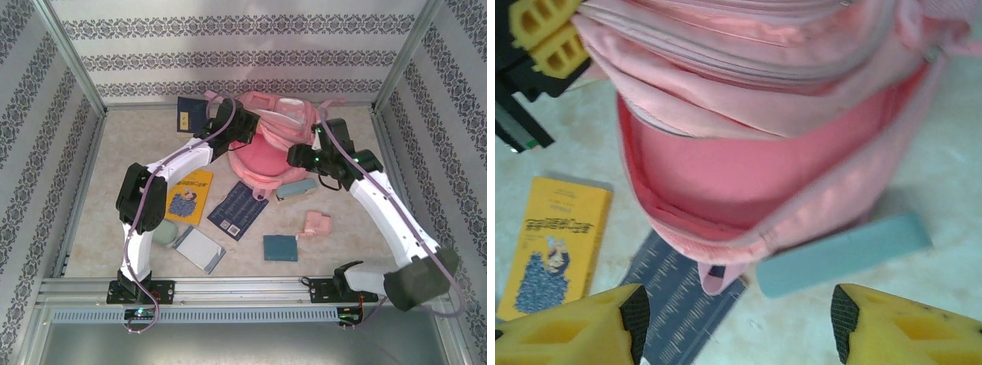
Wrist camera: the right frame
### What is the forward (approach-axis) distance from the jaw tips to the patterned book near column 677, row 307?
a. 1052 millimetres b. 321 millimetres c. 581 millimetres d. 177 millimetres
d

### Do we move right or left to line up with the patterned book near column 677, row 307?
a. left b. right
a

